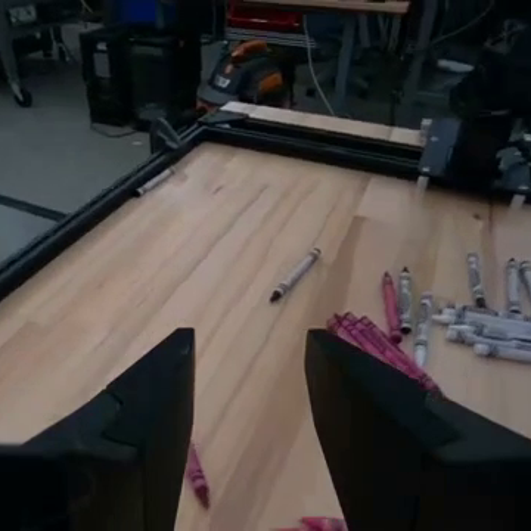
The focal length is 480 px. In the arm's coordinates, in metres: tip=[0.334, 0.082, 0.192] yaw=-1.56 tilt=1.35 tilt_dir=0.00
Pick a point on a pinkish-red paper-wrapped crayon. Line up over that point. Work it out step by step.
Pinkish-red paper-wrapped crayon: pixel (199, 493)
Going straight down, the gripper lands: below the image
Gap right in the image ~ -0.012 m
Gap up in the image ~ 0.083 m
Image right, in the arm's axes = (cos(yaw), sin(yaw)) = (cos(-1.56), sin(-1.56)) = (0.011, -1.000)
Image up, in the arm's axes = (-sin(yaw), cos(yaw)) = (1.000, 0.011)
Move = gap right * image right + gap up * image up = -0.012 * (0.011, -1.000) + 0.083 * (1.000, 0.011) = (0.083, 0.013) m
New position = tip + move = (0.334, 0.082) + (0.083, 0.013) = (0.417, 0.095) m
Distance to move = sqrt(0.083**2 + 0.013**2) = 0.084 m
Lined up before the move (within 0.02 m)? 0.084 >= 0.02, so no
